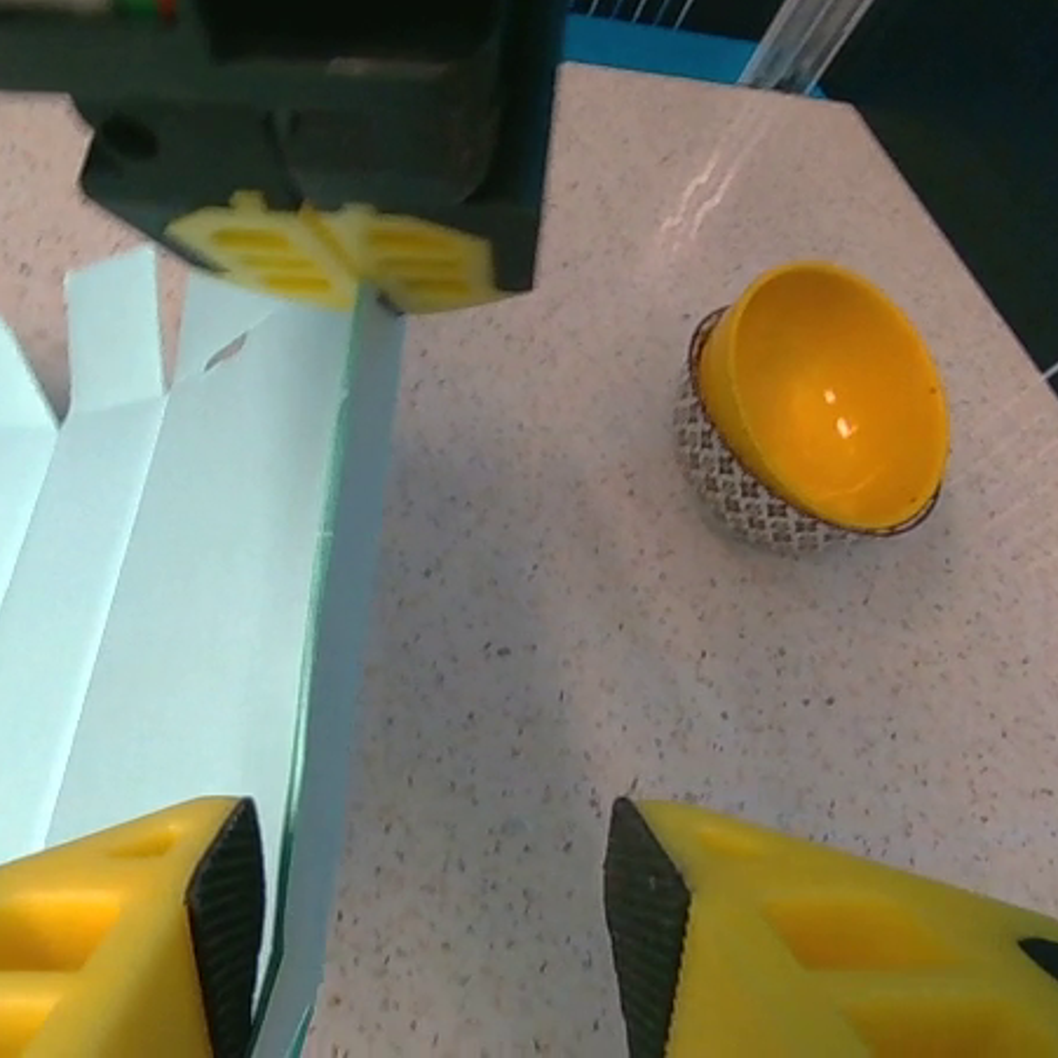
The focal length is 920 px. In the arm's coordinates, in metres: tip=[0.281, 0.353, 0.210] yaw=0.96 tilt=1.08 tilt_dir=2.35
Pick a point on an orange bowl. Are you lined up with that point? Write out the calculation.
Orange bowl: at (819, 414)
Spot straight below the gripper: (212, 1021)
Error right in the picture ≈ 0.223 m
Error up in the picture ≈ 0.227 m
Picture right, in the arm's axes = (cos(yaw), sin(yaw)) = (cos(0.96), sin(0.96)) = (0.574, 0.819)
Picture up, in the arm's axes = (-sin(yaw), cos(yaw)) = (-0.819, 0.574)
Move = error right × picture right + error up × picture up = 0.223 × (0.574, 0.819) + 0.227 × (-0.819, 0.574) = (-0.058, 0.313) m
New position = tip + move = (0.281, 0.353) + (-0.058, 0.313) = (0.223, 0.666) m
Distance to move = √((-0.058)² + 0.313²) = 0.318 m
Lined up (within 0.02 m)? 0.318 ≥ 0.02, so no
